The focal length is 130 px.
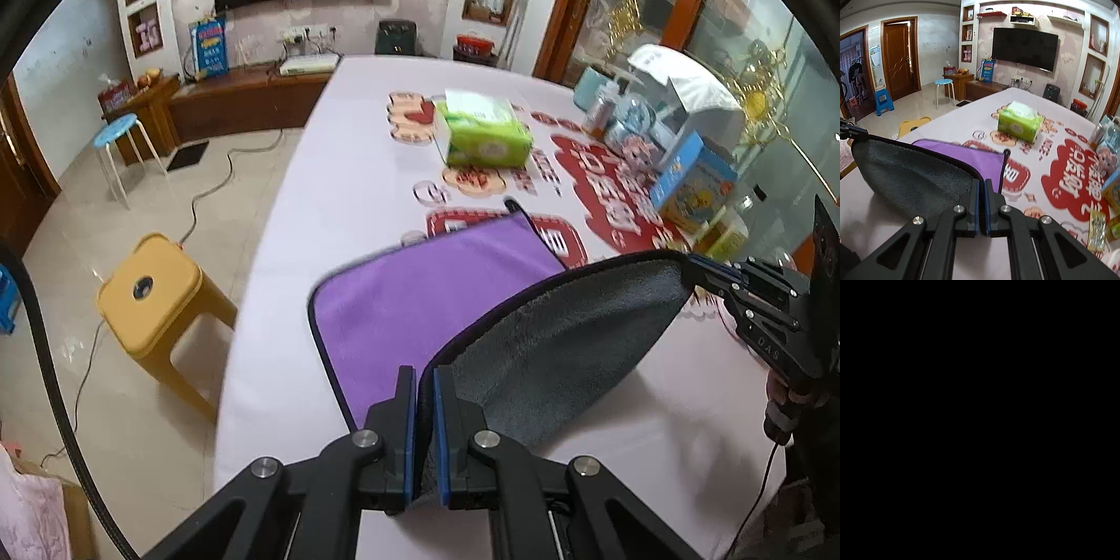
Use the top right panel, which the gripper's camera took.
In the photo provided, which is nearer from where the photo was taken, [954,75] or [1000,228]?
[1000,228]

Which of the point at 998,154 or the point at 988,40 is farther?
the point at 988,40

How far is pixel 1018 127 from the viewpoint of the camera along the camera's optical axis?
410 mm

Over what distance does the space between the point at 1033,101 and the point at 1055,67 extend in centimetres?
144.7

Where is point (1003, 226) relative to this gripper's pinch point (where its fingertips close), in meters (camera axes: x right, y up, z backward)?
(0.011, -0.005, 0.064)

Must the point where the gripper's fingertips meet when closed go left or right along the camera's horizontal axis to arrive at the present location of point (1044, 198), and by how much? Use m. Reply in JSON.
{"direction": "right", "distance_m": 0.150}

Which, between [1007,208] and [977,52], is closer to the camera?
[1007,208]

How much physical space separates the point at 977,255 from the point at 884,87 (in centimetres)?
292.9

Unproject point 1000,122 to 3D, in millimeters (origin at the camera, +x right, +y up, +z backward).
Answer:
(68, 61, -440)

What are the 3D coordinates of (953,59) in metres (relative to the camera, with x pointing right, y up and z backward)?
(-0.808, 2.431, -3.405)

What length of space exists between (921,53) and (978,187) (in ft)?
12.128

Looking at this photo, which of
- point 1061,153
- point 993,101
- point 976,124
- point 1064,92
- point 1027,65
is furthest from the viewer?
point 1027,65

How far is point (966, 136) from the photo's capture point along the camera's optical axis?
1.394 ft

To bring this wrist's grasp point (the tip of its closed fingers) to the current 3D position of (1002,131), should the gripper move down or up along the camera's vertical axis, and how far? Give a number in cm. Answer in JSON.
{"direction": "up", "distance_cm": 7.3}

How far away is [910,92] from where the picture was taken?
9.767 feet

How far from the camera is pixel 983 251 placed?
174 millimetres

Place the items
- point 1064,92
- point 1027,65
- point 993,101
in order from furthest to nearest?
point 1027,65 → point 1064,92 → point 993,101

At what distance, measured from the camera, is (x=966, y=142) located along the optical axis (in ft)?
1.331

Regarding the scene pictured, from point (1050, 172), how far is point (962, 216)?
1.085ft

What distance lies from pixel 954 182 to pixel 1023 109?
387mm

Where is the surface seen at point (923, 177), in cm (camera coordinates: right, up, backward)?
(-7.2, -4.7, -15.2)

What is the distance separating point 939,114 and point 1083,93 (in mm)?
2257

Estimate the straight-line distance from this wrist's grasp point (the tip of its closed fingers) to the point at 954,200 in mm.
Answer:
40

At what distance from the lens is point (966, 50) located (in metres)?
2.261

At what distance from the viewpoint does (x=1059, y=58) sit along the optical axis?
141.3 centimetres

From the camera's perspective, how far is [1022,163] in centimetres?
34.7

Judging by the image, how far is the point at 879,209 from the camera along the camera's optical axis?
8.06 inches
